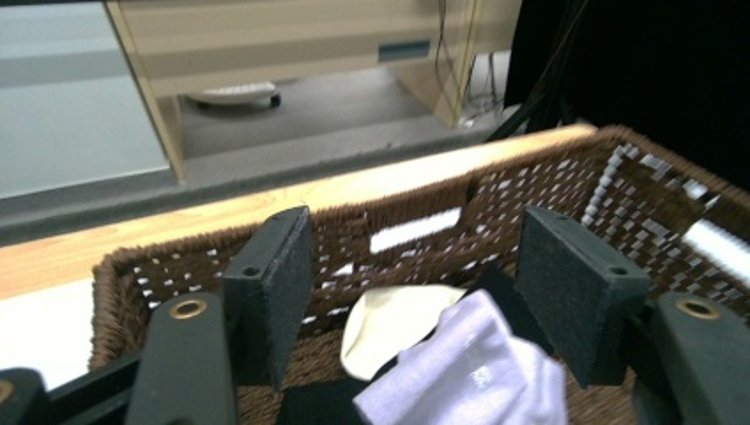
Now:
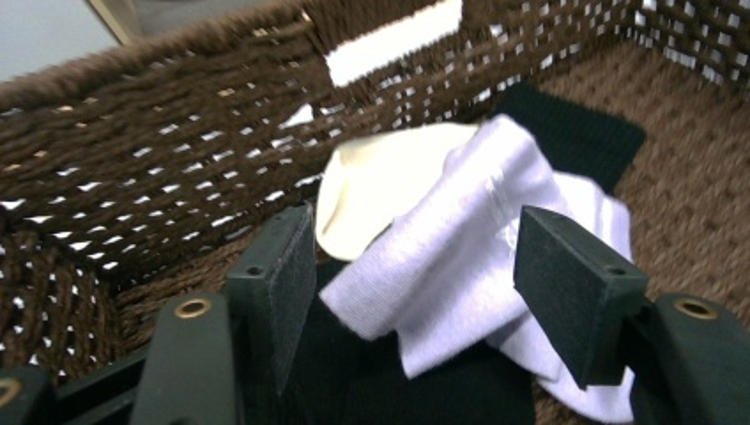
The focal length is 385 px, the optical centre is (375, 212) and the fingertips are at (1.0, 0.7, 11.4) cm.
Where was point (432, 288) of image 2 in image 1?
[425, 406]
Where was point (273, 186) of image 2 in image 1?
[311, 313]
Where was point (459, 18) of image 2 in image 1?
[457, 219]
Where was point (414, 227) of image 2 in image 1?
[419, 362]
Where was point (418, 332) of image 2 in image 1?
out of view
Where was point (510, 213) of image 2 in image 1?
[479, 361]
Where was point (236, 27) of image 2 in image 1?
[324, 219]
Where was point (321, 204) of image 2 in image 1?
[347, 333]
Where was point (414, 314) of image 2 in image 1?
[413, 422]
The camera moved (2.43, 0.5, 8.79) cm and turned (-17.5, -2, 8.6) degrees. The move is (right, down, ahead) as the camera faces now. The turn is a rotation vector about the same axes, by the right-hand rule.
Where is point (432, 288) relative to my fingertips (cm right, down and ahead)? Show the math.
In image 1: (425, 406)
Lens distortion: small
Without the rotation = (425, 406) rotated by (17.5, 2, -8.6) degrees = (451, 266)
Parallax in y = 266 - 288 = -22 px
Pixels from centre = 266 - 212 = 54 px
Depth = (focal length · move down - pixels from centre · move ahead) / parallax = (385 · 0.5 - 54 · 8.79) / (-22) = (192.5 - 474.66) / (-22) = -282.16 / (-22) = 12.8 cm
Right of the camera = (x - centre x) · depth / focal length = (432 - 375) · 12.8 / 385 = 1.9 cm
Down from the camera = (y - centre y) · depth / focal length = (288 - 212) · 12.8 / 385 = 2.5 cm
Offset = (right, down, depth) - fingertips = (1.9, 2.5, 12.8) - (1.0, 0.7, 11.4) = (0.9, 1.8, 1.4) cm
If I closed now, would that point be between the fingertips? no
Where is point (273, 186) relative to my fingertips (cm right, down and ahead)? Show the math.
In image 1: (311, 313)
Lens distortion: small
Without the rotation = (311, 313) rotated by (17.5, 2, -8.6) degrees = (333, 200)
Parallax in x = 333 - 273 = 60 px
Pixels from centre = 333 - 375 = -42 px
Depth = (focal length · move right - pixels from centre · move ahead) / parallax = (385 · 2.43 - (-42) · 8.79) / 60 = (935.55 - (-369.18)) / 60 = 1304.73 / 60 = 21.7 cm
Right of the camera = (x - centre x) · depth / focal length = (273 - 375) · 21.7 / 385 = -5.7 cm
Down from the camera = (y - centre y) · depth / focal length = (186 - 212) · 21.7 / 385 = -1.5 cm
Offset = (right, down, depth) - fingertips = (-5.7, -1.5, 21.7) - (1.0, 0.7, 11.4) = (-6.7, -2.2, 10.3) cm
If I closed now, would that point be between the fingertips? no
